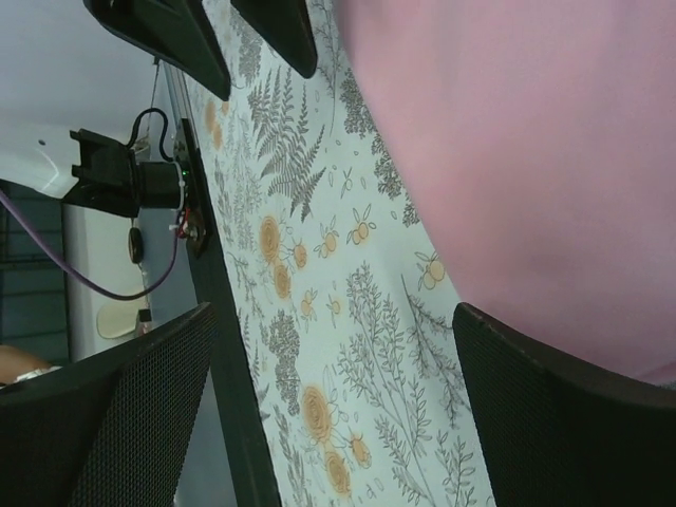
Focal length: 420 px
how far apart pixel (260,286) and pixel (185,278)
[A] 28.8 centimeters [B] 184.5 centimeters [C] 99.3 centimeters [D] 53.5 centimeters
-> [A] 28.8 centimeters
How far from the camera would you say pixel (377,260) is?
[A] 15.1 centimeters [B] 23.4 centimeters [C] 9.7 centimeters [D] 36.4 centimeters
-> [B] 23.4 centimeters
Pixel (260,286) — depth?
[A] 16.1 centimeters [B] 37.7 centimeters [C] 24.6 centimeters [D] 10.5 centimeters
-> [B] 37.7 centimeters
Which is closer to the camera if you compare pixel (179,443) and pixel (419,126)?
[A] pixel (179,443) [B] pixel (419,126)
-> [A] pixel (179,443)
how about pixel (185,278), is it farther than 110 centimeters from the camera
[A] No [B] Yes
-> [A] No
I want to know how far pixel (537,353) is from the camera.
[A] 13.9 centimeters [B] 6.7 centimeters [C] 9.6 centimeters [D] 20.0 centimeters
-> [C] 9.6 centimeters
